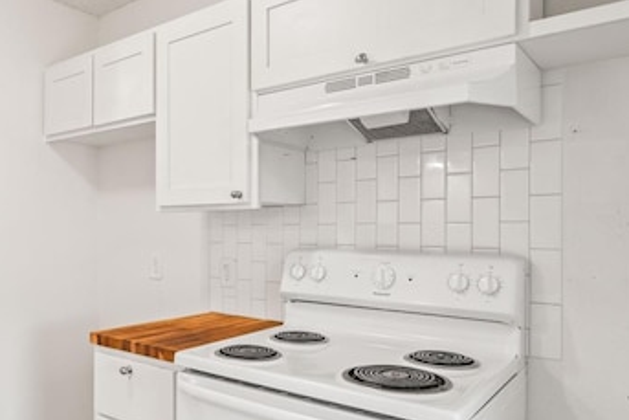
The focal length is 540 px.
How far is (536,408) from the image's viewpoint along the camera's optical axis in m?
1.71

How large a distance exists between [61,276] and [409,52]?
80.7 inches

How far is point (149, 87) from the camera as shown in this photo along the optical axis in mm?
2154

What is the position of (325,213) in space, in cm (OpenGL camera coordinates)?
(3, -2, -210)

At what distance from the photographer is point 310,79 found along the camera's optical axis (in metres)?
1.75

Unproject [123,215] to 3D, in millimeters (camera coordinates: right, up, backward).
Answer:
(-1028, -29, -2744)

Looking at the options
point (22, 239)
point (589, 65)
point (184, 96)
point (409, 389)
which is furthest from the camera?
point (22, 239)

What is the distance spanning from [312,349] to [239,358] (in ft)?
0.91

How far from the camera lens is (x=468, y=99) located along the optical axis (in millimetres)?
1440

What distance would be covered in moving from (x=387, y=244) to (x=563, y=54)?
30.0 inches

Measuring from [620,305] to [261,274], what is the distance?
1.22 m

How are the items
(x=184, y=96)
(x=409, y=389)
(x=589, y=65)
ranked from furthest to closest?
(x=184, y=96)
(x=589, y=65)
(x=409, y=389)

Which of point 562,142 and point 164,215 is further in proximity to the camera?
point 164,215

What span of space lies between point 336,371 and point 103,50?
1.76m

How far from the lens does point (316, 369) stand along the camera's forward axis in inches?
55.9

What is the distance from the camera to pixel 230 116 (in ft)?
6.22

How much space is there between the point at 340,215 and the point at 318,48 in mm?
630

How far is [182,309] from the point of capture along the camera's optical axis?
2499 millimetres

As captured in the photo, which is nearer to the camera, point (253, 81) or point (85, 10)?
point (253, 81)

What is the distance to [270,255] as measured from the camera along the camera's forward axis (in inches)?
88.6

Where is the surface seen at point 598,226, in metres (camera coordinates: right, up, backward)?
(0.77, -0.05, -1.67)

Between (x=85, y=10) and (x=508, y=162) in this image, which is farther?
(x=85, y=10)

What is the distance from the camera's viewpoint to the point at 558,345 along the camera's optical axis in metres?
1.70
